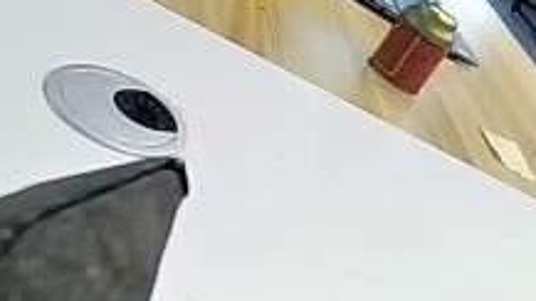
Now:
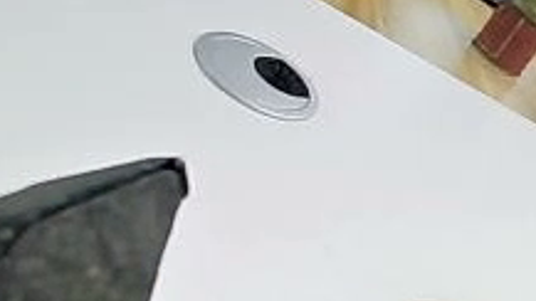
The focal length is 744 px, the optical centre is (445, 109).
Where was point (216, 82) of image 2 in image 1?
[67, 120]
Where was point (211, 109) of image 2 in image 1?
[59, 150]
